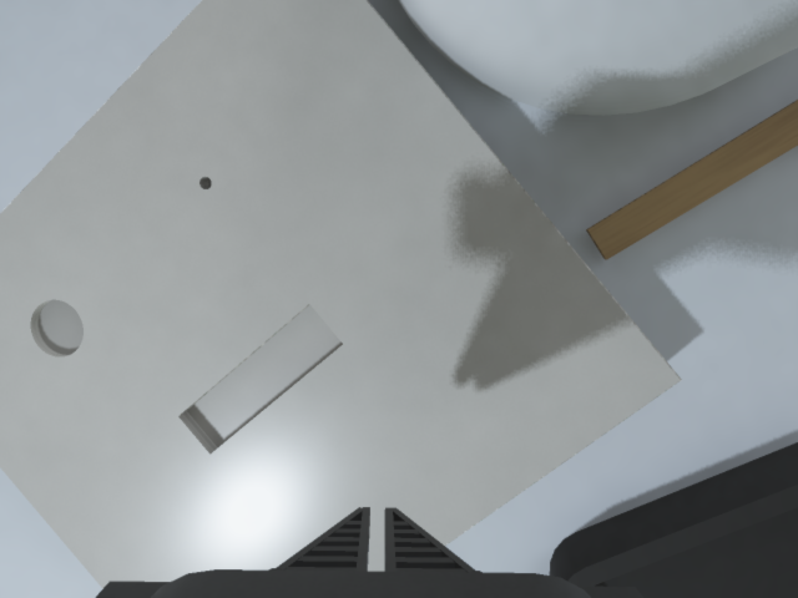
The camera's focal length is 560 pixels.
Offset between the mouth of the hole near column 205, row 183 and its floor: 0.3 in
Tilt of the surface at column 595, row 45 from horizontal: 88°
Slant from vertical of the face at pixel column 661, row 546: 89°
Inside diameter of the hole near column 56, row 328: 0.8 in
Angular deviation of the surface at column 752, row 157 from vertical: 90°
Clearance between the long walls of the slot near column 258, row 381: 0.7 in
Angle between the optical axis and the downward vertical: 11°
